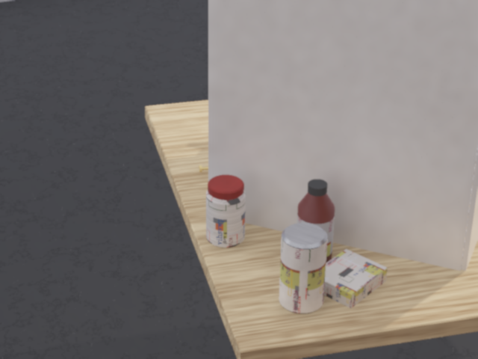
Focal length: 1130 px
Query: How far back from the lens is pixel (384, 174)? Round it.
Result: 1.7 metres
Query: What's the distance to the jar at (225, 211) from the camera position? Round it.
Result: 1.8 metres
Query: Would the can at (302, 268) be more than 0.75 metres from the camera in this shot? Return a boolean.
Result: true
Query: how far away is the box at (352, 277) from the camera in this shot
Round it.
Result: 1.7 metres
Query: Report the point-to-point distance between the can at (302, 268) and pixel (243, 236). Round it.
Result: 0.2 metres
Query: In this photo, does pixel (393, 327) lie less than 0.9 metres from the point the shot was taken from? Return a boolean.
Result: false
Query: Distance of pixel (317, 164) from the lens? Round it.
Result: 1.8 metres
